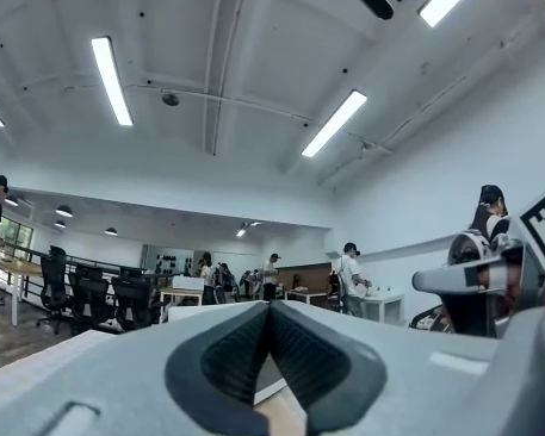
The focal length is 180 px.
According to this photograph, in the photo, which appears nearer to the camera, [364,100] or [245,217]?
[364,100]

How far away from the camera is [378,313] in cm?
265.0

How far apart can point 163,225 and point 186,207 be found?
2197 mm

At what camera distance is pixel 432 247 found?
205.9 cm

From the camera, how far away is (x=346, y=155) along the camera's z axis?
3.27m

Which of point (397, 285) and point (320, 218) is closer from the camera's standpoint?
point (397, 285)

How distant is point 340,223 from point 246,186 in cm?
217.8

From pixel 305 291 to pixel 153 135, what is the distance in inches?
188.81

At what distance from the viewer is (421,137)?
2.18m

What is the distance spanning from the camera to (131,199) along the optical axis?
266.8 cm

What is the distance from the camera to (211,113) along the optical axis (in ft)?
8.20

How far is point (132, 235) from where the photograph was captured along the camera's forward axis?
4.13 meters

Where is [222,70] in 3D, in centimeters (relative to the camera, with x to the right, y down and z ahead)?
(-60.0, -178.4, 176.3)

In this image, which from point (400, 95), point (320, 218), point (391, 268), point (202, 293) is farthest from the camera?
point (320, 218)

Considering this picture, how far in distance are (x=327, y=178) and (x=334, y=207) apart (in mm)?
750

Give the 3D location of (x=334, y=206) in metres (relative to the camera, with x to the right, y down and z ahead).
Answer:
(1.457, -0.265, 4.094)

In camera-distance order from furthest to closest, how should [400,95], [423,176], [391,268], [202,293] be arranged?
[202,293] > [391,268] > [423,176] > [400,95]

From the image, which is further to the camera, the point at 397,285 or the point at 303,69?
the point at 397,285

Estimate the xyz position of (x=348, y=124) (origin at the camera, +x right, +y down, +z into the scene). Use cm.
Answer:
(119.2, -145.7, 249.2)

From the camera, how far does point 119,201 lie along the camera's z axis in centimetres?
258.6

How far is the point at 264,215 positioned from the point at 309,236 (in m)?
2.18

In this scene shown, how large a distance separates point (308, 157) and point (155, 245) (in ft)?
14.79

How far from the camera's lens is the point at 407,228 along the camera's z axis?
2405 millimetres
